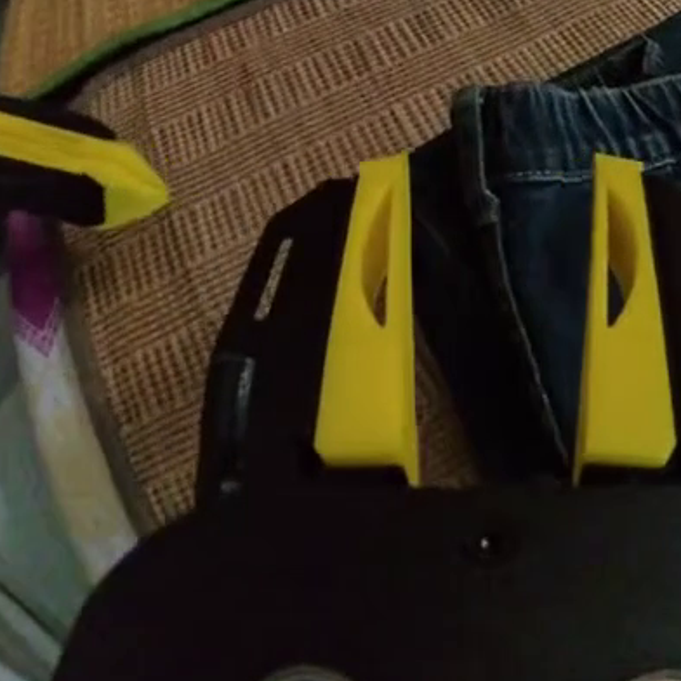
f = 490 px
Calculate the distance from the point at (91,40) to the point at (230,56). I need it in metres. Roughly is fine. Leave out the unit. 0.14
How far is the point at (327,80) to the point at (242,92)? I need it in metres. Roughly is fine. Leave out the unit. 0.06
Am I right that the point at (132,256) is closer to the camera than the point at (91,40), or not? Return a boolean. true
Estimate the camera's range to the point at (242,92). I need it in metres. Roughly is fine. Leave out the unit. 0.30
